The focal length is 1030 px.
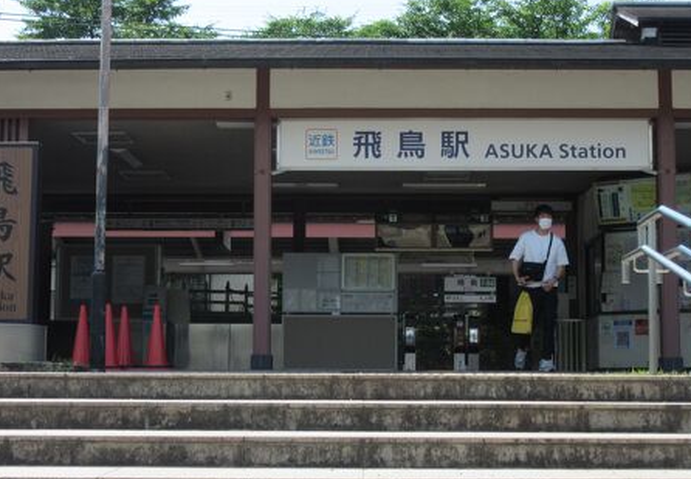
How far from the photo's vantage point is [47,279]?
17604 millimetres

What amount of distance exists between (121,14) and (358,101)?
26.3m

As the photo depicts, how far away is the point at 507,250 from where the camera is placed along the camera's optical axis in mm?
18136

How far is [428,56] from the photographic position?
428 inches

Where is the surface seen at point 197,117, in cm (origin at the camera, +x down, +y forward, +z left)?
(-140, 1182, 170)

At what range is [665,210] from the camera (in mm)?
7546

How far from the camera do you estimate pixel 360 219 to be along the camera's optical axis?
17.7 metres

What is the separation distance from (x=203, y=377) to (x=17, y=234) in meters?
4.41

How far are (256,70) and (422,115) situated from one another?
194cm

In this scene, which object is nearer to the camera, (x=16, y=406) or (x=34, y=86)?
(x=16, y=406)

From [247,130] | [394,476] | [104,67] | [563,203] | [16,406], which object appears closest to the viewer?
[394,476]

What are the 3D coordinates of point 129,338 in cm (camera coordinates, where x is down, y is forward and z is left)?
(135, 1412, 295)

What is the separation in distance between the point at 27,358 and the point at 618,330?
8.33 metres

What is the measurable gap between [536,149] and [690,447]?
18.7 feet

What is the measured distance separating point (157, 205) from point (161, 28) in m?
18.6

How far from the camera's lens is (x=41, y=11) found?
116 feet

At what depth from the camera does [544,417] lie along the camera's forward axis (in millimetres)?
6891

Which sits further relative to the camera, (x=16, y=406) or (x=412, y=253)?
(x=412, y=253)

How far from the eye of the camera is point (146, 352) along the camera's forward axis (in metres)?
15.5

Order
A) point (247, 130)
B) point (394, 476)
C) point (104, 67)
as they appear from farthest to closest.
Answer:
point (247, 130) → point (104, 67) → point (394, 476)

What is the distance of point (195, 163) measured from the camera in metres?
15.6

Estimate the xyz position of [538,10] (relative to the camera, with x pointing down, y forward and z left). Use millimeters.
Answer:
(-7683, 34448, -6463)

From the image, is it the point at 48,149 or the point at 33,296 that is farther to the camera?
the point at 48,149
